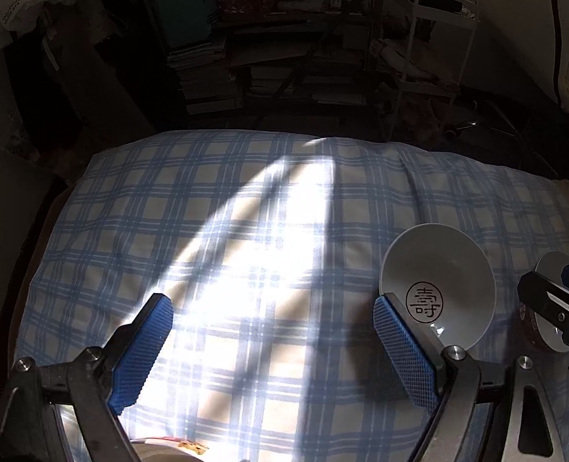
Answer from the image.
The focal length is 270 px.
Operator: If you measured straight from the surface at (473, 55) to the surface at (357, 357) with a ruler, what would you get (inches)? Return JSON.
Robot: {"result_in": 52}
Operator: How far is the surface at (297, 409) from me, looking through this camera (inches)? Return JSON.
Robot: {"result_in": 8}
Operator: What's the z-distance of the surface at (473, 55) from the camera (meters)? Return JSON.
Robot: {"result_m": 0.82}
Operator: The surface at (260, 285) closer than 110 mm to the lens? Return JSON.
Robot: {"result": false}
